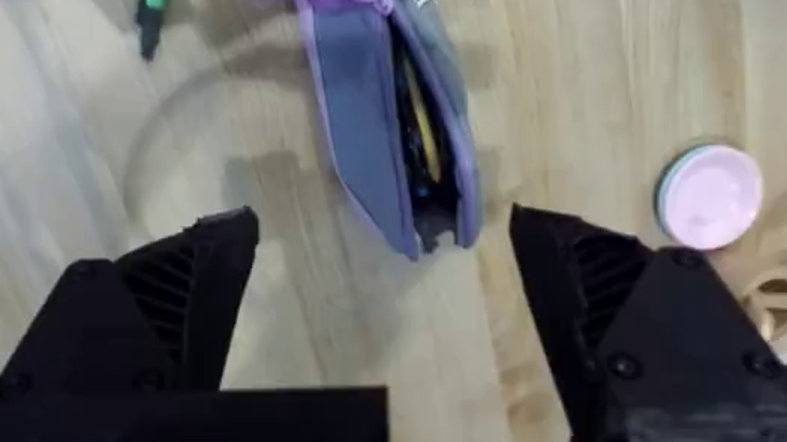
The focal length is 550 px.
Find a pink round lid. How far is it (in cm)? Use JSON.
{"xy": [709, 198], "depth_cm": 42.0}
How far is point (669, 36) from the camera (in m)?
0.394
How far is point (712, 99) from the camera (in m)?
0.410
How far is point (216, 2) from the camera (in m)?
0.347
